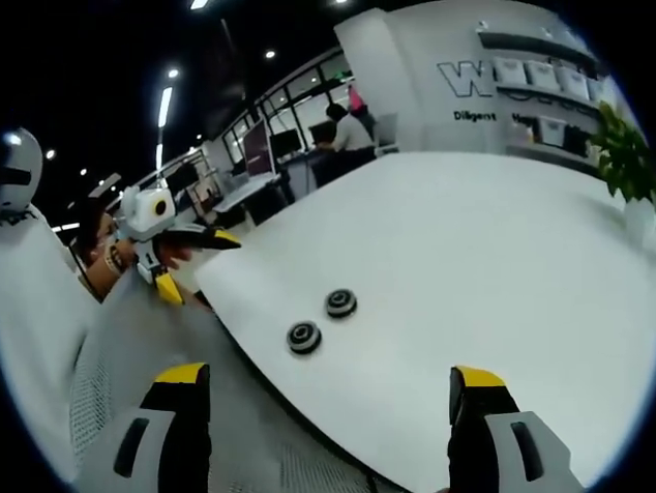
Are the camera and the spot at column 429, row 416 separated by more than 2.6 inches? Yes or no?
yes
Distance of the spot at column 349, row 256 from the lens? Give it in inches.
15.4 inches
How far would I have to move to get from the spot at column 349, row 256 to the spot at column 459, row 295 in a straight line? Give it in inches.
8.1 inches
